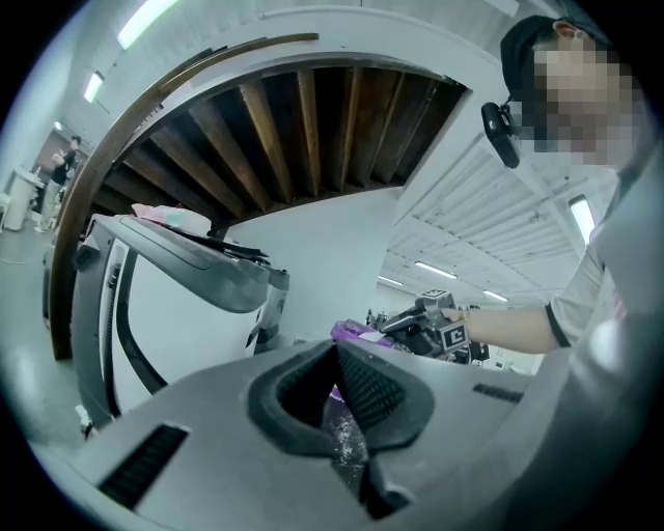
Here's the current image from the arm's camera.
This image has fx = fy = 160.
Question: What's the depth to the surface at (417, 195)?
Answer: Looks like 159 cm.

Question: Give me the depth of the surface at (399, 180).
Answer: The depth is 165 cm.

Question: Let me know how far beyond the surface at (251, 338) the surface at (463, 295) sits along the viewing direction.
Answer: Approximately 366 cm.

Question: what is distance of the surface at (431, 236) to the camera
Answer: 258 cm from the camera.

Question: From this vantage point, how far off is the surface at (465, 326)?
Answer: It's roughly 23 cm from the lens.

